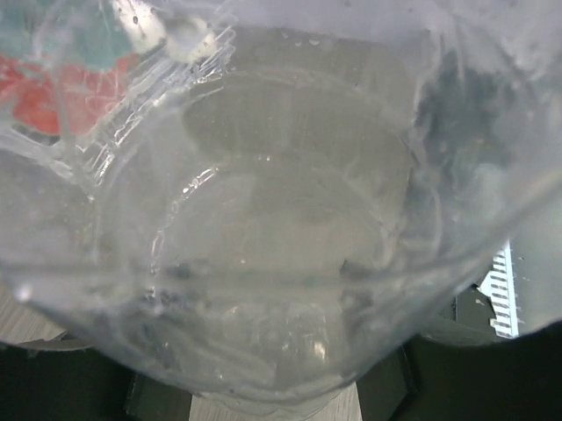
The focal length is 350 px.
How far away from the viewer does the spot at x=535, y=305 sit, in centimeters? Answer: 38.7 cm
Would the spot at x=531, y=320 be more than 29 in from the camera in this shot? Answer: Nope
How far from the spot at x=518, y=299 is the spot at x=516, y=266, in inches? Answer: 1.7 in
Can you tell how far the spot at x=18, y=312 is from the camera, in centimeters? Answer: 38.2 cm
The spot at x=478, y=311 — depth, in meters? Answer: 0.382 m
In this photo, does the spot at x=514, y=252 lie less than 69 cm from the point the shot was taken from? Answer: Yep
